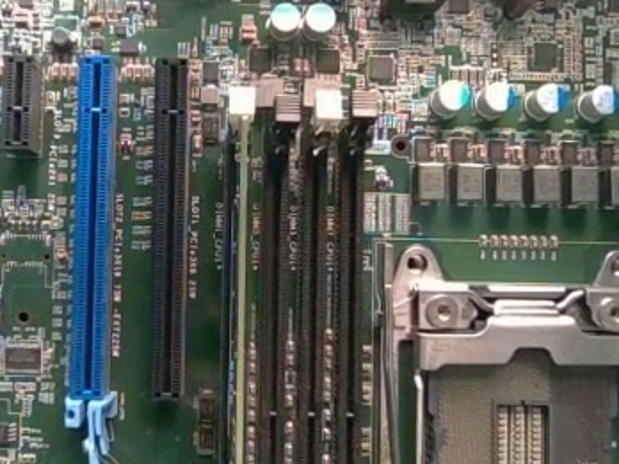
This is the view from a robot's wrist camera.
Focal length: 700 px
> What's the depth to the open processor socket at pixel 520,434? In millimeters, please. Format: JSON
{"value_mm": 199}
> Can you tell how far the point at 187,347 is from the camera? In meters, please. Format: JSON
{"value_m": 0.189}
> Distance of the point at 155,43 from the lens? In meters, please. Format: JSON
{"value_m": 0.192}
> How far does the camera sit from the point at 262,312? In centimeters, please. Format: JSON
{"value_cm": 19.2}
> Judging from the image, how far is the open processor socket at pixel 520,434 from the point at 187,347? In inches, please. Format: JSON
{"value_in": 3.7}
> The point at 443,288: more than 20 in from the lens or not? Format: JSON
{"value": false}
